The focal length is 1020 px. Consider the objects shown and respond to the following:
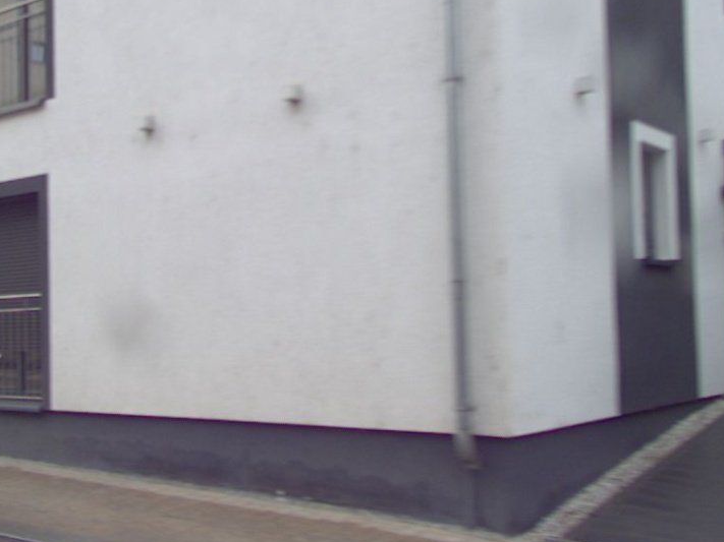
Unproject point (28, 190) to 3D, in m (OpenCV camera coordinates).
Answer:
(-3.22, -0.76, 9.48)

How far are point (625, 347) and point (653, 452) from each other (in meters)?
1.00

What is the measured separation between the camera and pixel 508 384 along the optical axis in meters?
6.71

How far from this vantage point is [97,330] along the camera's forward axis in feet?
29.2

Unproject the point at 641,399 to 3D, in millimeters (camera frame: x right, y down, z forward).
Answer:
(2214, 1008, 8529)

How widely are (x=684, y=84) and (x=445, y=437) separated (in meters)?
4.74

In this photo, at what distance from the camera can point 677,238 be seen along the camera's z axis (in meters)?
9.53

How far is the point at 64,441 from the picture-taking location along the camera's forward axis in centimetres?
918

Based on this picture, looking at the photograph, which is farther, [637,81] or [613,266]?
[637,81]

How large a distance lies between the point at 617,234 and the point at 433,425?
237 centimetres

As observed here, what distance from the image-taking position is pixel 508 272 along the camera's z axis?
6.74 metres

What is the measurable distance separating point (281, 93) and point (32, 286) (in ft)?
12.1

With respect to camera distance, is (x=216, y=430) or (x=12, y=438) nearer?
(x=216, y=430)

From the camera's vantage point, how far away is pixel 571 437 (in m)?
7.42

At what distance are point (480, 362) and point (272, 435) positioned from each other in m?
1.80

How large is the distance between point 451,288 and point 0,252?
533cm

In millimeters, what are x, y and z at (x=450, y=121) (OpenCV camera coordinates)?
(577, -981, 6991)

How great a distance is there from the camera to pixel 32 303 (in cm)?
975

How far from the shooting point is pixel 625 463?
26.9 ft

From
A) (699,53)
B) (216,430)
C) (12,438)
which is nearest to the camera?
(216,430)

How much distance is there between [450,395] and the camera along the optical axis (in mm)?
6945

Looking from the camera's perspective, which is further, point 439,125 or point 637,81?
point 637,81

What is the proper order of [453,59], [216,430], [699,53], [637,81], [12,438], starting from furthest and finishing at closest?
[699,53], [12,438], [637,81], [216,430], [453,59]
